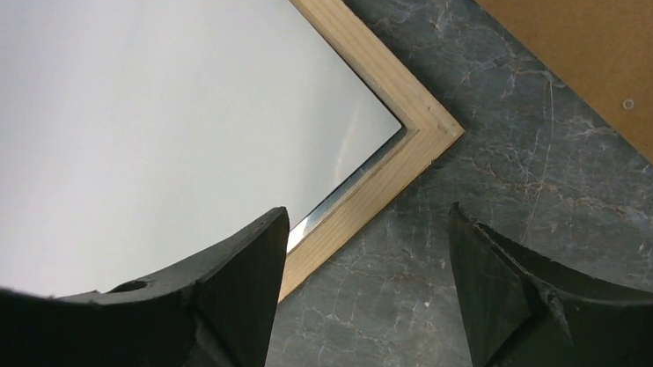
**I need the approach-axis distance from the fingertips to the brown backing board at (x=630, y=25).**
about 75 millimeters

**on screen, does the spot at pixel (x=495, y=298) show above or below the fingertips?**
below

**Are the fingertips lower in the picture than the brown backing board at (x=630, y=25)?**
yes

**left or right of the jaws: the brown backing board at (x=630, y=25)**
right

